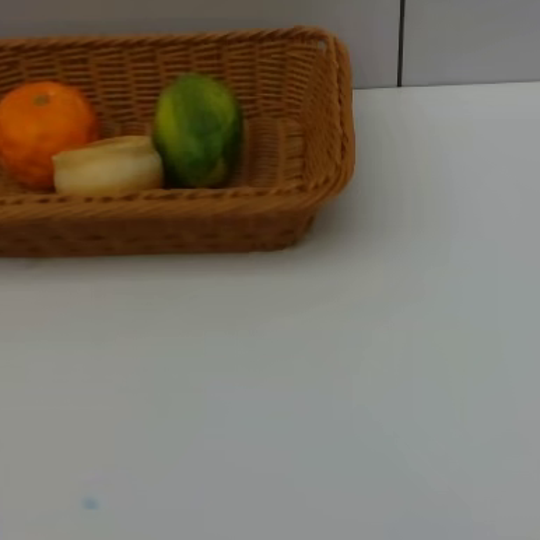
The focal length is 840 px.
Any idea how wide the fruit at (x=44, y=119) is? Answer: Approx. 7.3 centimeters
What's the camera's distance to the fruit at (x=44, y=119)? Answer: Approx. 56.3 centimeters
